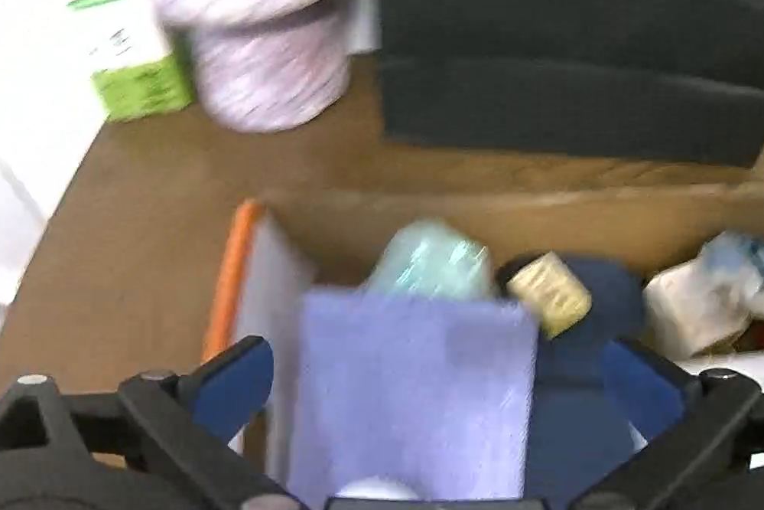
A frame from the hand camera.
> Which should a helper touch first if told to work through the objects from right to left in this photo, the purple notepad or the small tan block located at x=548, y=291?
The small tan block
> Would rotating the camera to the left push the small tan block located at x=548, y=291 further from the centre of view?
Yes
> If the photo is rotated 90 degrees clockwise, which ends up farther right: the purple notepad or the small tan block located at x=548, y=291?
The small tan block
